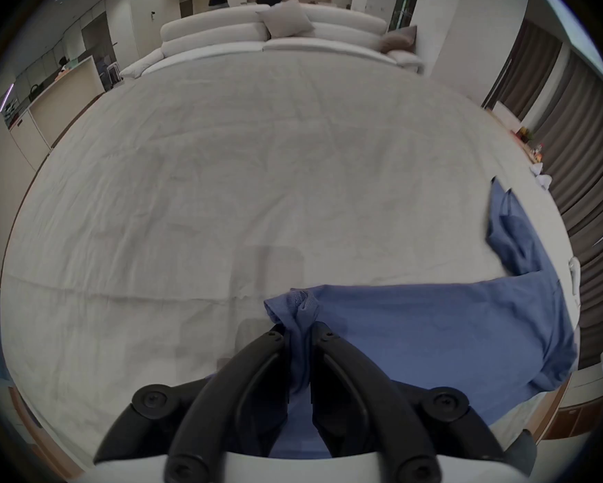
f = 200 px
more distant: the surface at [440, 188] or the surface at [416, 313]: the surface at [440, 188]
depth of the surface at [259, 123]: 21.5cm
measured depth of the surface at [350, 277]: 14.5cm
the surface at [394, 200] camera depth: 18.1cm
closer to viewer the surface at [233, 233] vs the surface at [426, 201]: the surface at [233, 233]
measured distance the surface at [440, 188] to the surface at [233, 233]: 24.4cm
